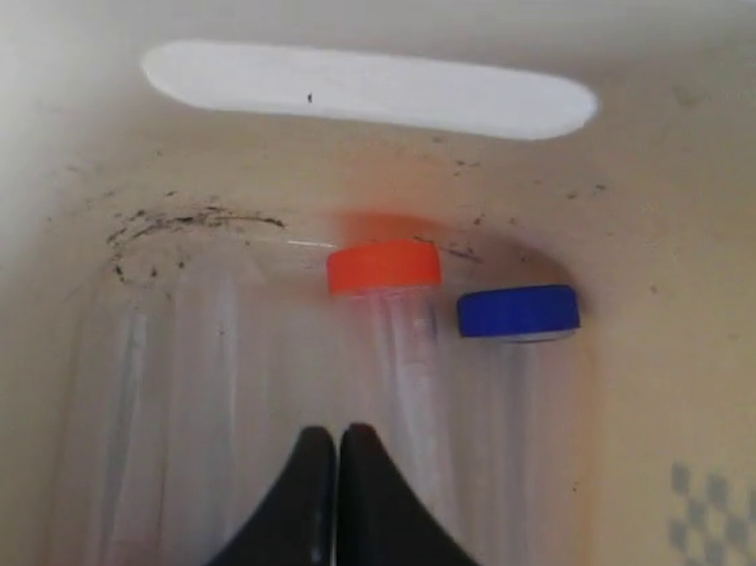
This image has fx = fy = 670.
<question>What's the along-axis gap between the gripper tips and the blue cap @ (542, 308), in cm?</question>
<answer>8.2 cm</answer>
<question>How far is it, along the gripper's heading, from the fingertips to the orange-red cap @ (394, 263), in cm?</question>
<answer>8.3 cm</answer>
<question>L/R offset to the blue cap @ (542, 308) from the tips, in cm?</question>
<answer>Right by 6.0 cm</answer>
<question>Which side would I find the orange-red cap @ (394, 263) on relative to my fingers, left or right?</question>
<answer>Right</answer>
